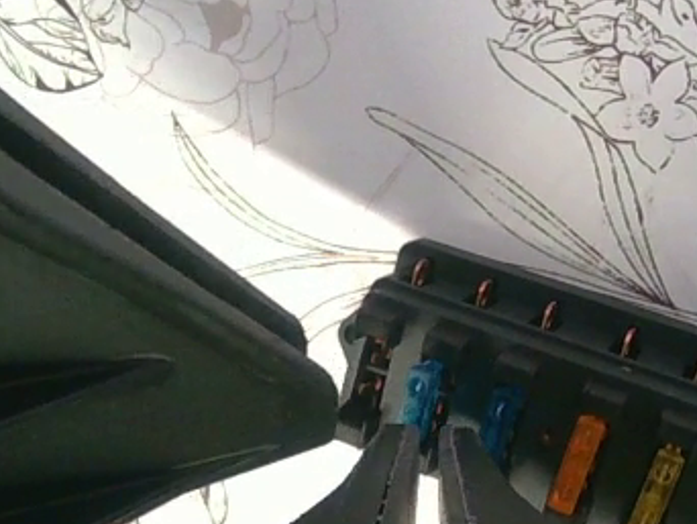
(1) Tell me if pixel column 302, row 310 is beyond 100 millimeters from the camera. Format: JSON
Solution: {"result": true}
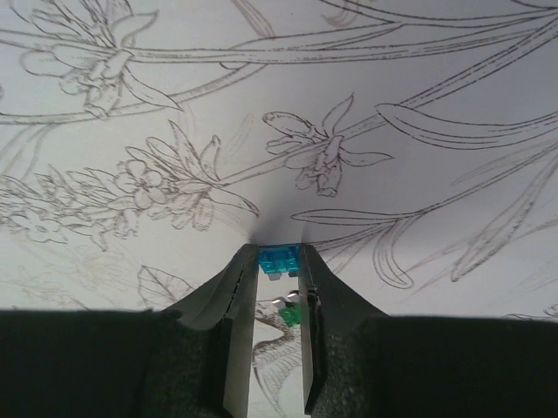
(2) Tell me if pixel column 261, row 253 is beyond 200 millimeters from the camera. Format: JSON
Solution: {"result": false}
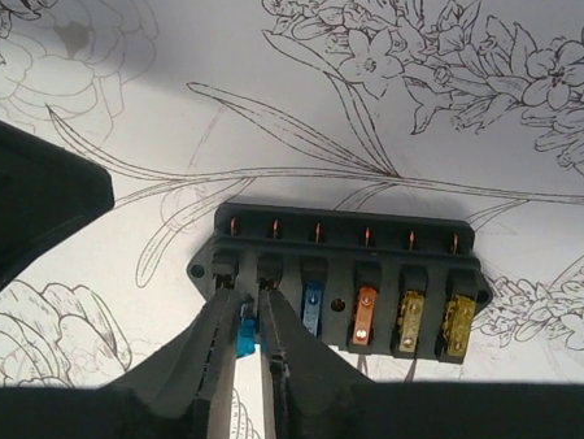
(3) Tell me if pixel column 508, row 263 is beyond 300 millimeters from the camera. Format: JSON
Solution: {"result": false}
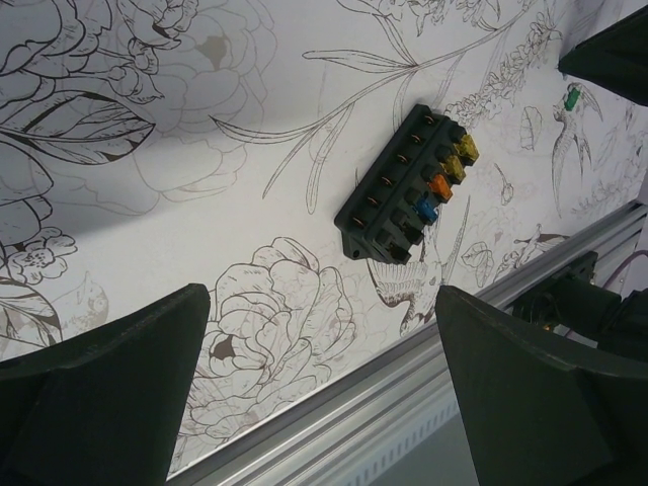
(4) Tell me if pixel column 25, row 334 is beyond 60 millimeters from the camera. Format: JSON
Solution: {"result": true}
